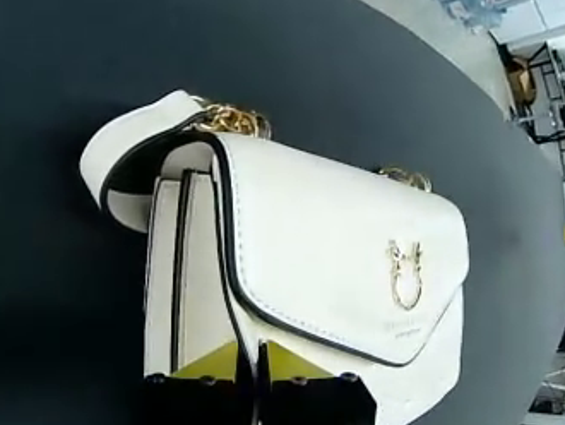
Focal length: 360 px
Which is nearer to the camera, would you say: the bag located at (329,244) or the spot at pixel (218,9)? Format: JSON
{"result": "bag located at (329,244)"}

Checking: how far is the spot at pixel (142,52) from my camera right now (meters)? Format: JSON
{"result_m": 0.156}

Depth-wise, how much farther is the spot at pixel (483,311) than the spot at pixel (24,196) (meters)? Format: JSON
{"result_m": 0.281}

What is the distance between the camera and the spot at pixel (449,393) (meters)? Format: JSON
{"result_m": 0.328}

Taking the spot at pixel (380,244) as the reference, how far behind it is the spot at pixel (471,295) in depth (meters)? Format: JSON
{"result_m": 0.220}

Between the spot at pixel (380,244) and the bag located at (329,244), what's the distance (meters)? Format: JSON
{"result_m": 0.030}

